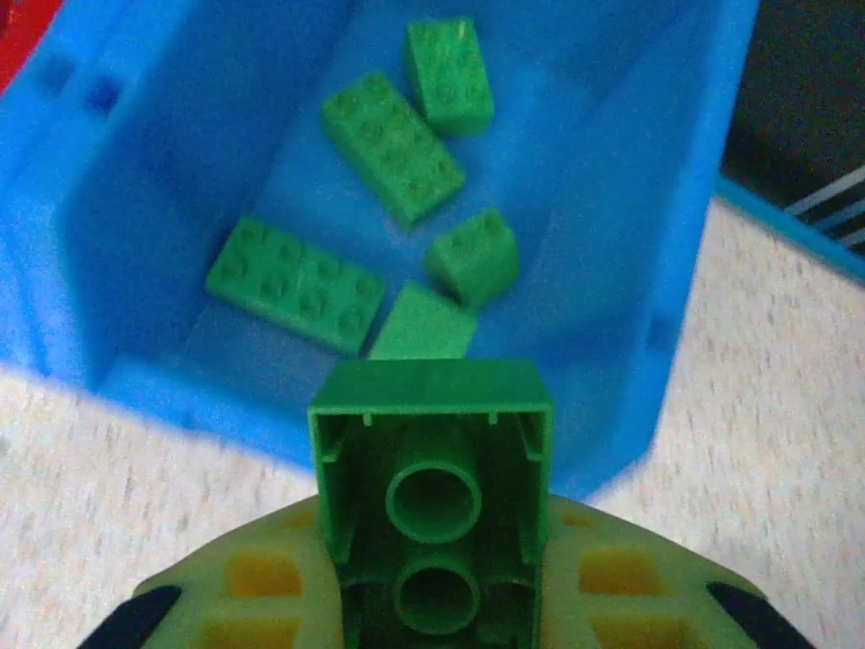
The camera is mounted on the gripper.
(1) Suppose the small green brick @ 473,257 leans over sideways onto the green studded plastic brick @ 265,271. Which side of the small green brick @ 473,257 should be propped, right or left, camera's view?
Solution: left
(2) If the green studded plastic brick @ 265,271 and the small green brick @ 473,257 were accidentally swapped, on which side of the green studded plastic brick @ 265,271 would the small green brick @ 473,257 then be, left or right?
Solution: left
